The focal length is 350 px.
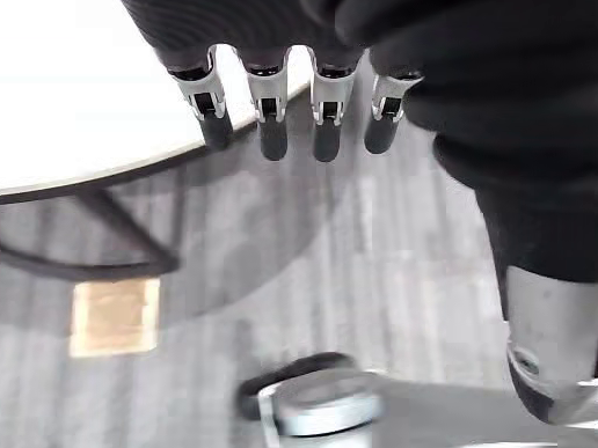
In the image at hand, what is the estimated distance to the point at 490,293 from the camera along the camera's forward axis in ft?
1.92

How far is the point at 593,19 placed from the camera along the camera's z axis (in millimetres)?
47

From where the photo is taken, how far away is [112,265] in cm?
56.2

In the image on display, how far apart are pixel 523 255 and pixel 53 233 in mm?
659

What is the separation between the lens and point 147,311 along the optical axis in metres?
0.55

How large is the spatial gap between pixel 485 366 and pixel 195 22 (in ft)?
2.04

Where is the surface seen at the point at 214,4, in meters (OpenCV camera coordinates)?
(-0.016, -0.042, 0.069)

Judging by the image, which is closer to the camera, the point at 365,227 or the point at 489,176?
the point at 489,176

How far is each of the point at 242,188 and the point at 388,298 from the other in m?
0.31

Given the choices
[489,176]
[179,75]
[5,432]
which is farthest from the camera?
[5,432]

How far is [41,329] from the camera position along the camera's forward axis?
0.53 m

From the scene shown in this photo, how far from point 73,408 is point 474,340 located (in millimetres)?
623

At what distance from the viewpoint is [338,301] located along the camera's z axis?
0.57 meters

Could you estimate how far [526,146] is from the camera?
0.07 m

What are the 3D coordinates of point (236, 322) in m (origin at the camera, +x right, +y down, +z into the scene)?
(-0.098, 0.156, 0.547)

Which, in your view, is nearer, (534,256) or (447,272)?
(534,256)

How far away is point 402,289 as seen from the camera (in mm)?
578

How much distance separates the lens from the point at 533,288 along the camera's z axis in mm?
92

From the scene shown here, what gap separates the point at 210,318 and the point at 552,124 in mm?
545

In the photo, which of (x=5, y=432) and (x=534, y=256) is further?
(x=5, y=432)

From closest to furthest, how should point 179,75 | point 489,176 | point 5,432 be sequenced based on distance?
point 489,176 < point 179,75 < point 5,432

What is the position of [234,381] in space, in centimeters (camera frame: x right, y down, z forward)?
(-9.7, 23.9, 52.1)

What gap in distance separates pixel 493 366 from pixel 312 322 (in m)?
0.29
